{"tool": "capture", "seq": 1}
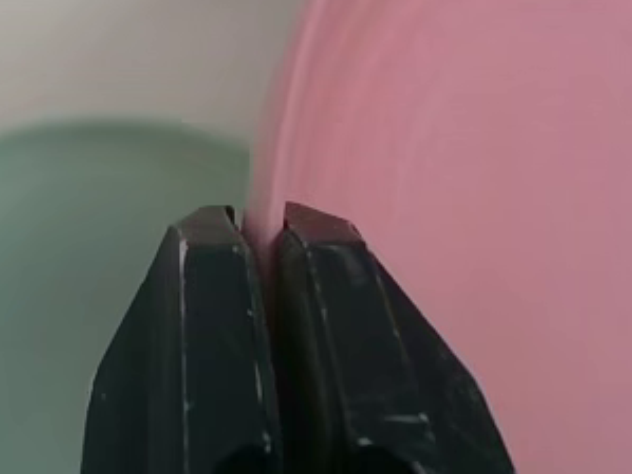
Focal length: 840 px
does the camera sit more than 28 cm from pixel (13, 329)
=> No
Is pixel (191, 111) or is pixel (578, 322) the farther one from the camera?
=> Pixel (191, 111)
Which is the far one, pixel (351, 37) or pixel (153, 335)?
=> Pixel (351, 37)
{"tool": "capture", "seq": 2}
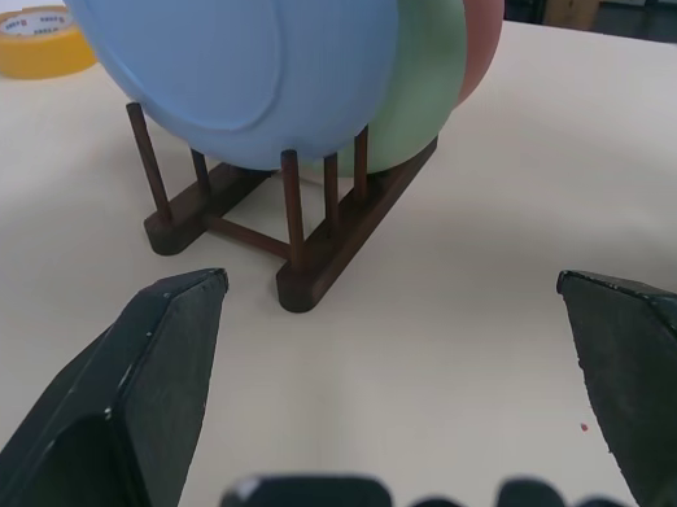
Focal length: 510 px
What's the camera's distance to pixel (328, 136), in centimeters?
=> 22.9 cm
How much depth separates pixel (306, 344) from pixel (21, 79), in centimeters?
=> 23.5 cm
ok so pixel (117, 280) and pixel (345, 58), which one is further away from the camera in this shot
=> Pixel (117, 280)
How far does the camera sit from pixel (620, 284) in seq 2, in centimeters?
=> 8.4 cm
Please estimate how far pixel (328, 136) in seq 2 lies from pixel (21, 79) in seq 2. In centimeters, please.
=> 41.9 cm
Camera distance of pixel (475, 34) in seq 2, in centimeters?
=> 29.3 cm
